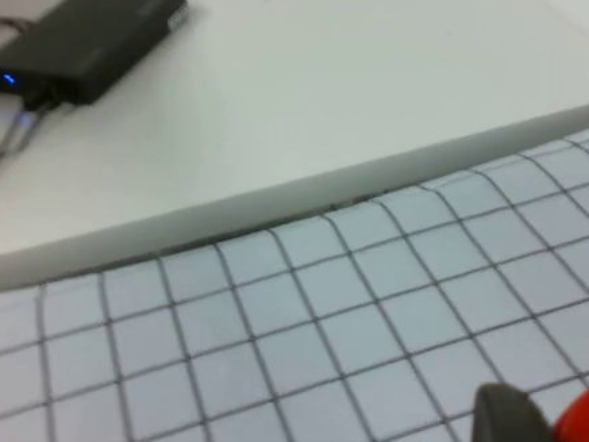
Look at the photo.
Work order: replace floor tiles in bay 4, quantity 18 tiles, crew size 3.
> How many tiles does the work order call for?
The work order calls for 18 tiles.
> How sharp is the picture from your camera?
Somewhat blurry and soft.
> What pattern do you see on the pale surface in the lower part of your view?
It has a grid of dark lines that divides it into squares.
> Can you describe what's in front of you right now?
I see a plain white surface with a thick, rounded edge running across the view, and a black box-like object with a cable and a small blue light sits on it at the top left. Below the edge is a pale surface with dark grid lines. Something dark and something red poke into view at the bottom right corner.
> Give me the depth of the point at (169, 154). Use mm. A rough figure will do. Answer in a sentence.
Relative to the camera, the point at (169, 154) sits at a depth of 669 millimeters.
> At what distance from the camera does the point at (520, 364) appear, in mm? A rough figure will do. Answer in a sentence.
From the viewpoint of this photo, the point at (520, 364) is 461 millimeters away.
